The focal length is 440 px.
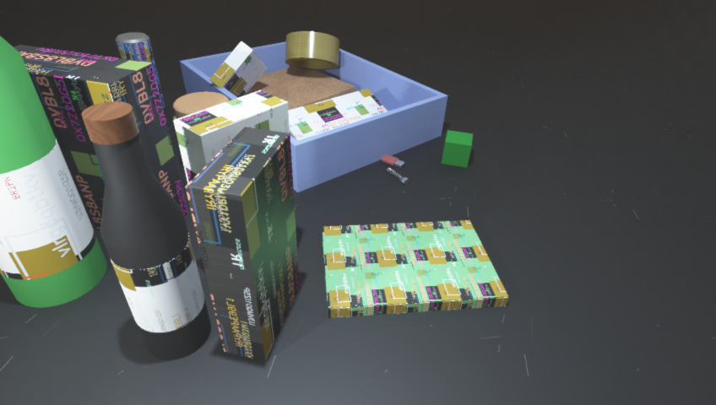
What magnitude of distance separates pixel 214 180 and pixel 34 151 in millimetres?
189

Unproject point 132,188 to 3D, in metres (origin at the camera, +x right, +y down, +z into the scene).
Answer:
(-0.159, -0.010, 0.308)

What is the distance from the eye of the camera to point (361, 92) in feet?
2.449

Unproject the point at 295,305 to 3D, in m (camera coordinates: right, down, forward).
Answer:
(-0.065, 0.108, 0.457)

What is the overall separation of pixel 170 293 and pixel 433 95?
0.544 m

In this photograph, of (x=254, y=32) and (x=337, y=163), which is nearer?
(x=337, y=163)

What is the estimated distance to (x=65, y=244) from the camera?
423 mm

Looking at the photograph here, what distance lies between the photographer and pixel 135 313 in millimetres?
369

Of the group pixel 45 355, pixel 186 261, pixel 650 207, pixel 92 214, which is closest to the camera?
pixel 186 261

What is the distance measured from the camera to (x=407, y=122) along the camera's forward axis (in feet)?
2.305

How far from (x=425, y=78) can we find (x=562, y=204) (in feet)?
1.647

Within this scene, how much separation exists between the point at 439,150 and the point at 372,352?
41.2 cm

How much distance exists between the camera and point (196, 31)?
1.241 metres

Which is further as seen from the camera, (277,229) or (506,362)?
(506,362)

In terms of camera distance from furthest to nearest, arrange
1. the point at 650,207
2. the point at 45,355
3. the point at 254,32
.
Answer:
the point at 254,32 > the point at 650,207 > the point at 45,355

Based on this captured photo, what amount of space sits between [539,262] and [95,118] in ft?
1.544

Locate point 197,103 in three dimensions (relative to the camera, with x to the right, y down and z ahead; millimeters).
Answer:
(-217, -134, 595)

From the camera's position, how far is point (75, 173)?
49.1 cm

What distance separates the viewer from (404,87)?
794 millimetres

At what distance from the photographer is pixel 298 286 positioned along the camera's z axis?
47.2cm

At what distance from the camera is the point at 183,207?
1.851 ft

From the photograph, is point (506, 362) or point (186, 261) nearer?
point (186, 261)

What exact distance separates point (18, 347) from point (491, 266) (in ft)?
1.563
